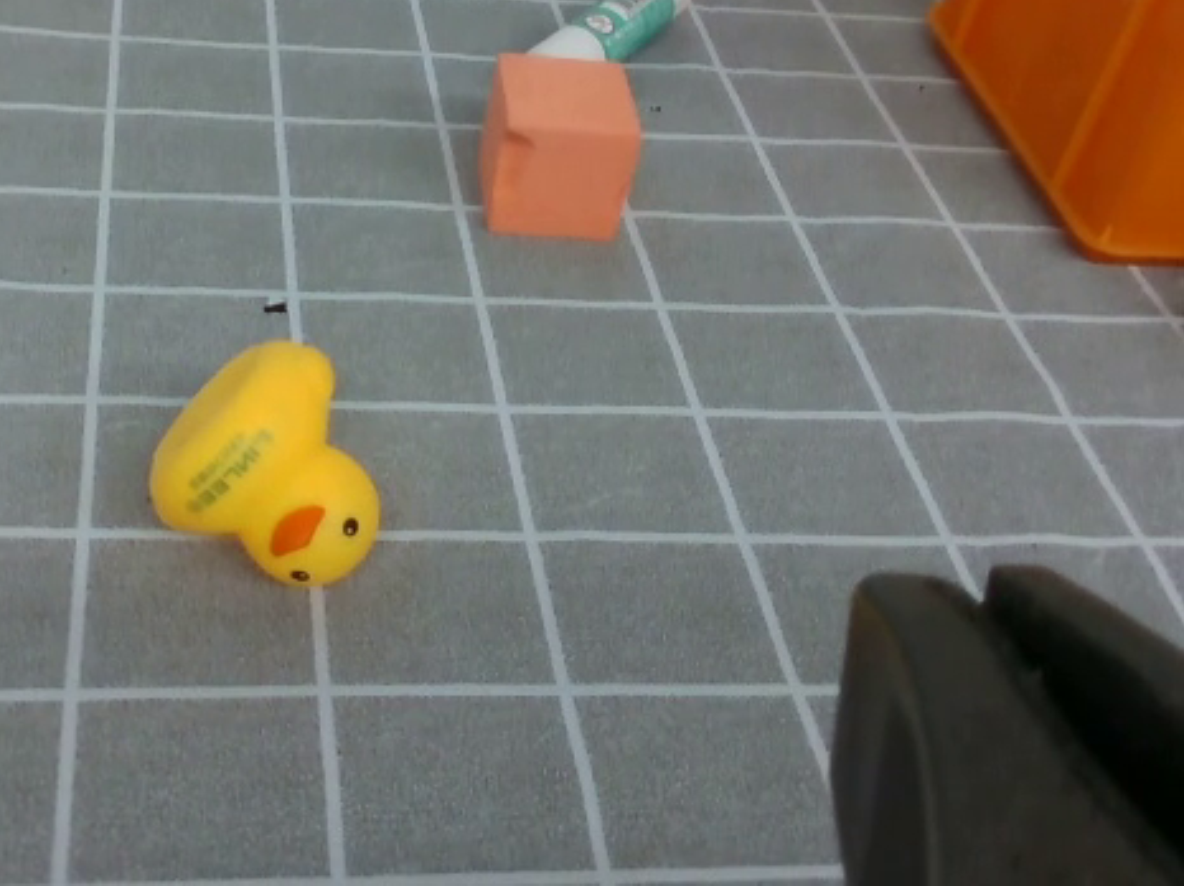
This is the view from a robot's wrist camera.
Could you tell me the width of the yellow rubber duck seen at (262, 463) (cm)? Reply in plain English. Edge to edge, the yellow rubber duck seen at (262, 463) spans 4.7 centimetres.
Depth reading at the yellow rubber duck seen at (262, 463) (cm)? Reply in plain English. The estimated depth of the yellow rubber duck seen at (262, 463) from the camera is 31.7 centimetres.
